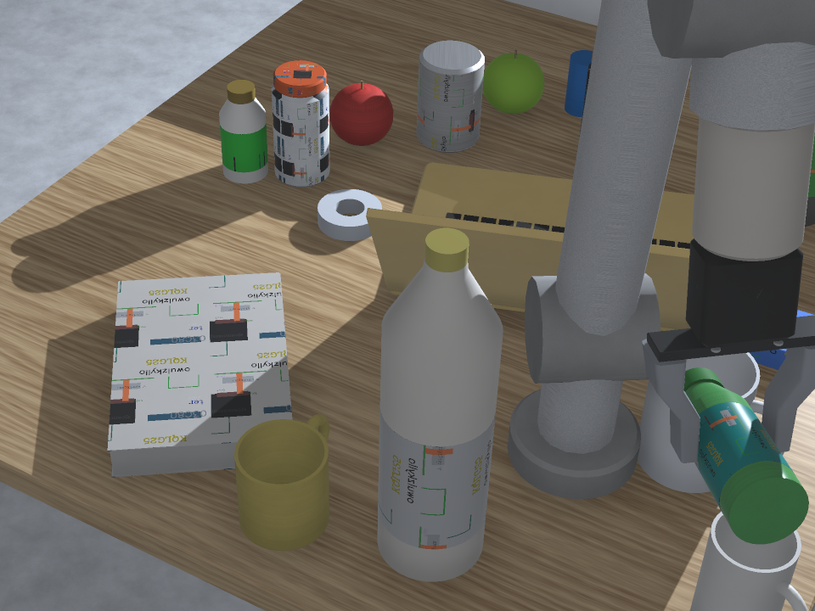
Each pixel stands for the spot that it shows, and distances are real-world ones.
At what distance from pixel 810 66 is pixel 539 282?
48.8 cm

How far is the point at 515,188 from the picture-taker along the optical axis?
4.965 feet

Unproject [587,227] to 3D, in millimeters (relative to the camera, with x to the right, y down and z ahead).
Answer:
(133, -58, 1007)

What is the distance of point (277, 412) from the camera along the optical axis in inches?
47.27

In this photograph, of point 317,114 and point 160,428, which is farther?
point 317,114

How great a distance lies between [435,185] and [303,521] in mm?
523

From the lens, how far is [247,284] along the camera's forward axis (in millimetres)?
1337

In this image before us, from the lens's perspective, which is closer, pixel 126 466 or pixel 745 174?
pixel 745 174

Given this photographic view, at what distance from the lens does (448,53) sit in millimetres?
1543

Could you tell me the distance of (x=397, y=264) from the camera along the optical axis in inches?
50.88

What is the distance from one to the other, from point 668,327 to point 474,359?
1.431 feet

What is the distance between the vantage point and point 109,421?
118.7 cm

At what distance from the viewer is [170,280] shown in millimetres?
1339

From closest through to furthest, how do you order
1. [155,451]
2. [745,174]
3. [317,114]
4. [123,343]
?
1. [745,174]
2. [155,451]
3. [123,343]
4. [317,114]

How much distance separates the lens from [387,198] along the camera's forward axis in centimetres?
151.2

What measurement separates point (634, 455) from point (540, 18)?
0.848 metres

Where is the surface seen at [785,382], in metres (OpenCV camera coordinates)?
(0.206, 0.042, 0.745)

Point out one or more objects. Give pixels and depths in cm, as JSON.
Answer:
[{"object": "can", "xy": [450, 96], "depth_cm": 153.4}, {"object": "bottle", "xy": [437, 416], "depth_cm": 98.4}]
